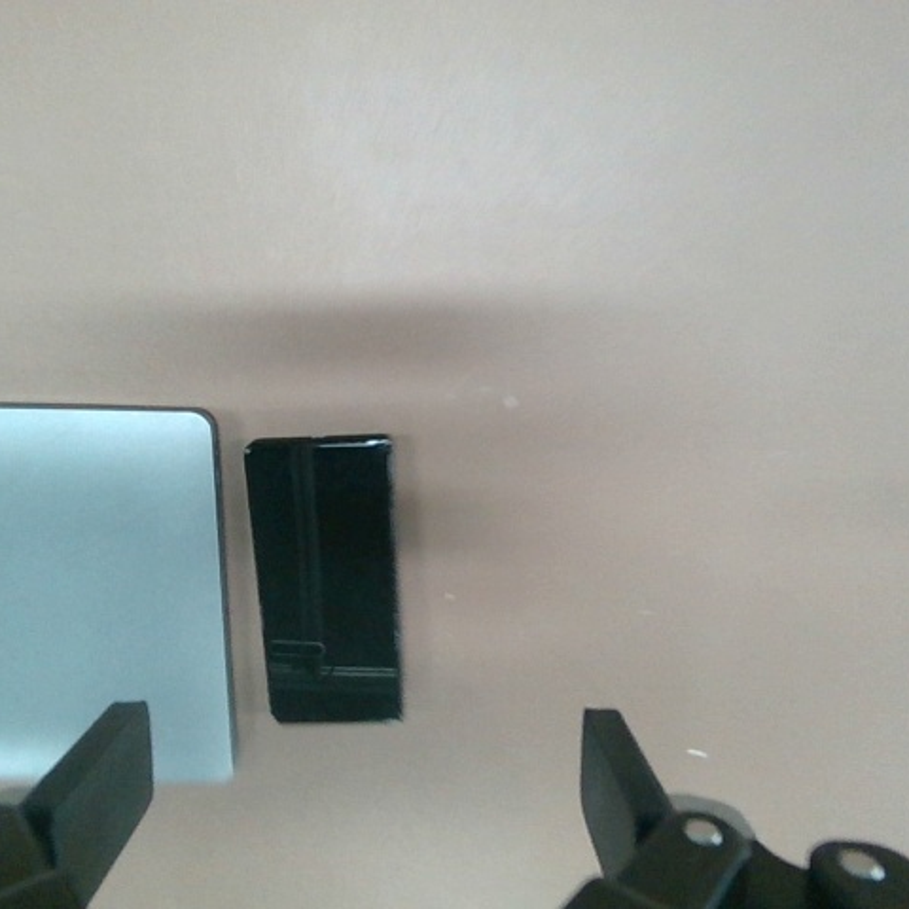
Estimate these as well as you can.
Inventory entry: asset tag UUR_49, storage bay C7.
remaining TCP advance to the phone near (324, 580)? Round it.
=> 21 centimeters
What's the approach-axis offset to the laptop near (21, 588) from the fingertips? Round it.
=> 20 centimeters
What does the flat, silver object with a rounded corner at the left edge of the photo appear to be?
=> A closed laptop
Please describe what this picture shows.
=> A glossy black rectangular object resembling a phone lies beside a flat silver device on a pale beige surface, with the dark jaws of a gripper visible at the bottom.
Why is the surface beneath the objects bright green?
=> It is not green; it is pale beige.
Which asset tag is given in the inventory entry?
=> The asset tag given is UUR_49.
